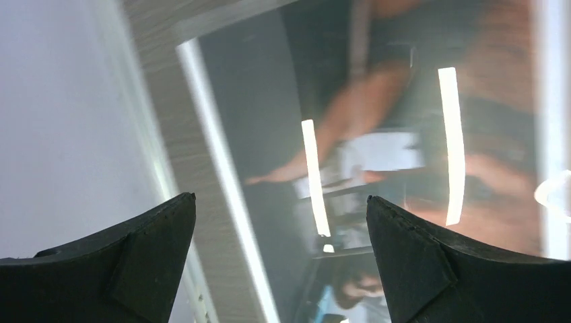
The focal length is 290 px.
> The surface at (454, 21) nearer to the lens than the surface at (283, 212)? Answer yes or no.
Yes.
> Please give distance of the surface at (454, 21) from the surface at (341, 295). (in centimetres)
roughly 27.7cm
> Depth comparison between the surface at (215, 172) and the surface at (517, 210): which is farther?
The farther one is the surface at (215, 172).
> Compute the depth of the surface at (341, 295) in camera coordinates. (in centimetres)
31.7cm from the camera.
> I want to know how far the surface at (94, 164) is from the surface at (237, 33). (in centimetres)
Somewhere around 22.9cm.
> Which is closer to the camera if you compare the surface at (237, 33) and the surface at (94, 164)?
The closer one is the surface at (237, 33).
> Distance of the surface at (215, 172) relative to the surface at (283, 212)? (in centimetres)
I get 8.7cm.
